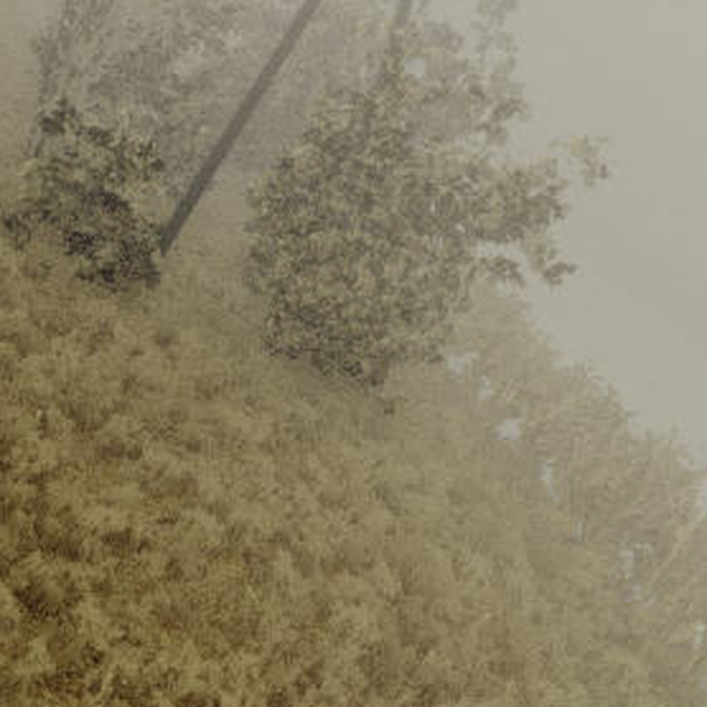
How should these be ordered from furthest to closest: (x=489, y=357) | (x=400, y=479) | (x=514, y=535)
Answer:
(x=489, y=357)
(x=514, y=535)
(x=400, y=479)

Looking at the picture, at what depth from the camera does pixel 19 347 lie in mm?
9843

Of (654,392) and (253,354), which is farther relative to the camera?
(654,392)

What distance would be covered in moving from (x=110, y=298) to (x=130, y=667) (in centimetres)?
614

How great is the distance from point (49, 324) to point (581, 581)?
27.8 feet

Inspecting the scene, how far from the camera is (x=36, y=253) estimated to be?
12284 mm

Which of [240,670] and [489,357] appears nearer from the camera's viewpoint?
[240,670]

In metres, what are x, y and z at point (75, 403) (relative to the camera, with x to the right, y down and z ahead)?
(-3.45, 0.58, 9.82)

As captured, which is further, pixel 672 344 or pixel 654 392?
pixel 672 344

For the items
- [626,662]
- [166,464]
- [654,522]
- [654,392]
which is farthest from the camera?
[654,392]

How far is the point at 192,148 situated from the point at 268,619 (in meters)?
11.5

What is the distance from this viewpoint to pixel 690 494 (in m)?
16.1

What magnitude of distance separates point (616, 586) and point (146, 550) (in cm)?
864

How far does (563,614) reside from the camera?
38.8 feet

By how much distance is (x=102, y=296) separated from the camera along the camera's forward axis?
1227 centimetres

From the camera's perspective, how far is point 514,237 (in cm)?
1299

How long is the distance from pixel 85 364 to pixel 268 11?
579 inches

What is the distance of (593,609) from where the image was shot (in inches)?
506

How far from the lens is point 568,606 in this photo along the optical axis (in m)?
12.6

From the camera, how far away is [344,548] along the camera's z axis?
10563 mm

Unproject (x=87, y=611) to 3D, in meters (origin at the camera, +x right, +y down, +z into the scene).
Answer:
(-2.27, 2.13, 6.98)

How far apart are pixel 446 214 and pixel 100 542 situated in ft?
24.4

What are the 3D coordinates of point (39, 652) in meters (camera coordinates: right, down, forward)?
(-2.51, 2.32, 6.55)
